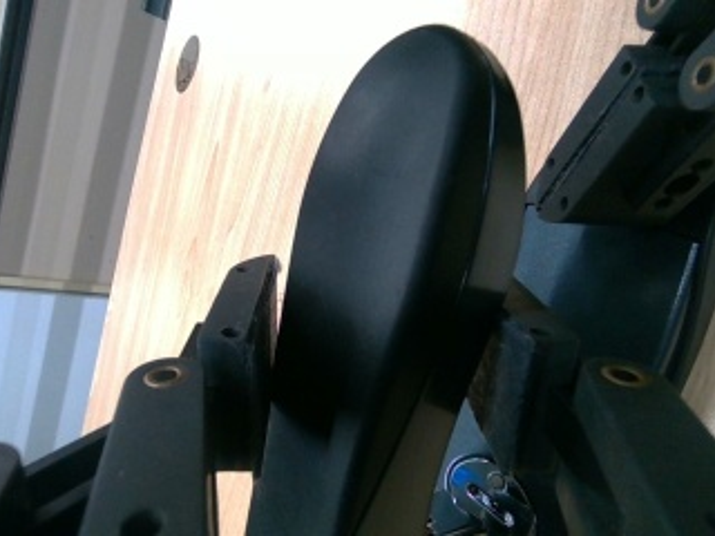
Seen from the camera, point (x=544, y=257) lies at a depth of 0.13 m.
Seen from the camera, point (x=436, y=311) lies at a depth of 0.07 m.
Seen from the camera, point (x=267, y=157) lies at a depth of 0.29 m.
